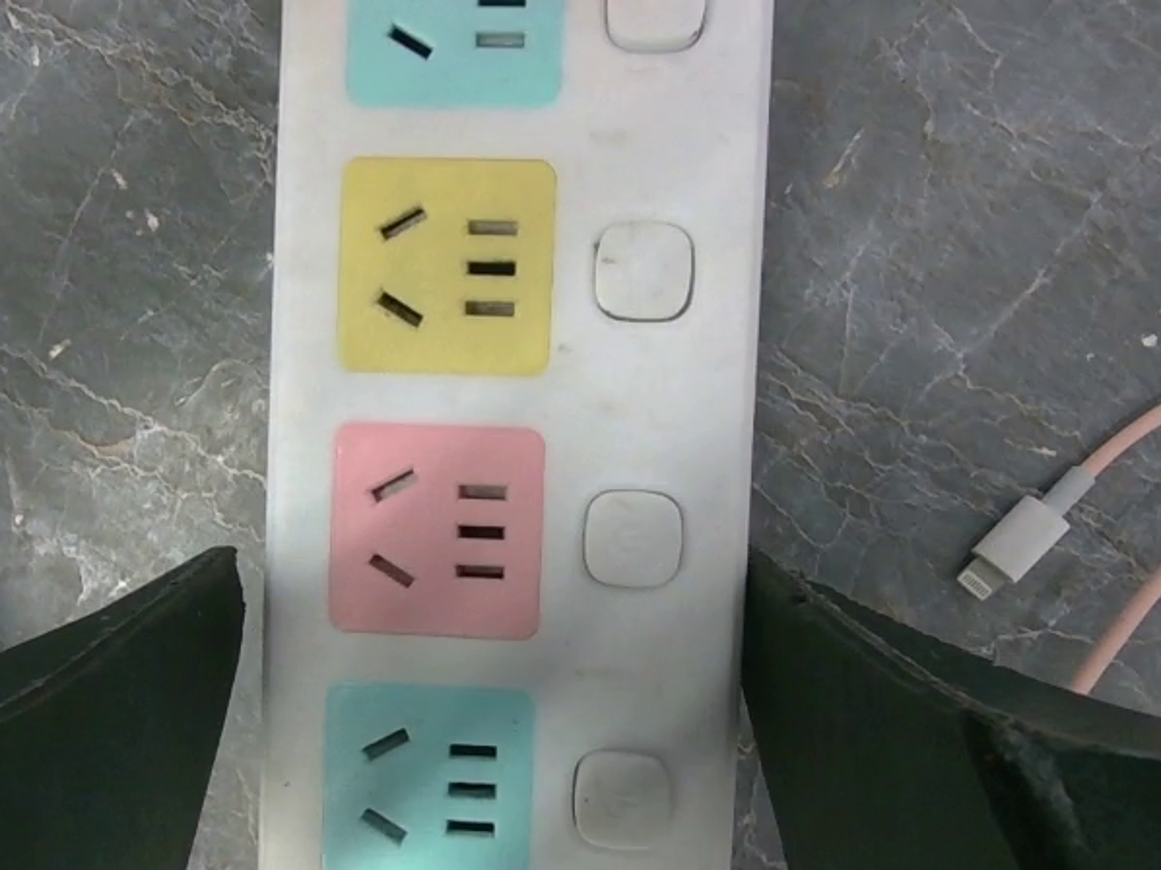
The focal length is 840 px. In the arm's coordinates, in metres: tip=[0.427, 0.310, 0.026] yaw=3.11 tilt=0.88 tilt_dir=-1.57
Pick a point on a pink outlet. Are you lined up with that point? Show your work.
Pink outlet: pixel (437, 496)
Spot straight below the gripper: (483, 563)
Error right in the image: about -0.005 m
Error up in the image: about 0.013 m
Image right, in the arm's axes = (cos(yaw), sin(yaw)) = (cos(3.11), sin(3.11)) = (-1.000, 0.032)
Image up, in the arm's axes = (-sin(yaw), cos(yaw)) = (-0.032, -1.000)
Move = error right * image right + error up * image up = -0.005 * (-1.000, 0.032) + 0.013 * (-0.032, -1.000) = (0.005, -0.013) m
Goal = tip + move = (0.427, 0.310) + (0.005, -0.013) = (0.432, 0.297) m
Length of the move = sqrt(0.005^2 + (-0.013)^2) = 0.014 m
Lined up (within 0.02 m)? 0.014 < 0.02, so yes
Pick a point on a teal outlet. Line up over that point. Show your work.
Teal outlet: pixel (426, 742)
Spot straight below the gripper: (483, 563)
Error right in the image: about -0.007 m
Error up in the image: about -0.026 m
Image right, in the arm's axes = (cos(yaw), sin(yaw)) = (cos(3.11), sin(3.11)) = (-1.000, 0.032)
Image up, in the arm's axes = (-sin(yaw), cos(yaw)) = (-0.032, -1.000)
Move = error right * image right + error up * image up = -0.007 * (-1.000, 0.032) + (-0.026) * (-0.032, -1.000) = (0.008, 0.026) m
Goal = tip + move = (0.427, 0.310) + (0.008, 0.026) = (0.435, 0.336) m
Length of the move = sqrt(0.008^2 + 0.026^2) = 0.027 m
Lined up already (within 0.02 m)? 0.027 >= 0.02, so no
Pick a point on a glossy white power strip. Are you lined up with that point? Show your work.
Glossy white power strip: pixel (649, 131)
Spot straight below the gripper: (483, 563)
Error right in the image: about 0.027 m
Error up in the image: about 0.068 m
Image right, in the arm's axes = (cos(yaw), sin(yaw)) = (cos(3.11), sin(3.11)) = (-1.000, 0.032)
Image up, in the arm's axes = (-sin(yaw), cos(yaw)) = (-0.032, -1.000)
Move = error right * image right + error up * image up = 0.027 * (-1.000, 0.032) + 0.068 * (-0.032, -1.000) = (-0.029, -0.067) m
Goal = tip + move = (0.427, 0.310) + (-0.029, -0.067) = (0.398, 0.243) m
Length of the move = sqrt((-0.029)^2 + (-0.067)^2) = 0.073 m
Lined up (within 0.02 m)? 0.073 >= 0.02, so no
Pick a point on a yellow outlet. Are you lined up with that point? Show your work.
Yellow outlet: pixel (447, 218)
Spot straight below the gripper: (483, 563)
Error right in the image: about -0.004 m
Error up in the image: about 0.056 m
Image right, in the arm's axes = (cos(yaw), sin(yaw)) = (cos(3.11), sin(3.11)) = (-1.000, 0.032)
Image up, in the arm's axes = (-sin(yaw), cos(yaw)) = (-0.032, -1.000)
Move = error right * image right + error up * image up = -0.004 * (-1.000, 0.032) + 0.056 * (-0.032, -1.000) = (0.002, -0.056) m
Goal = tip + move = (0.427, 0.310) + (0.002, -0.056) = (0.429, 0.254) m
Length of the move = sqrt(0.002^2 + (-0.056)^2) = 0.056 m
Lined up (within 0.02 m)? 0.056 >= 0.02, so no
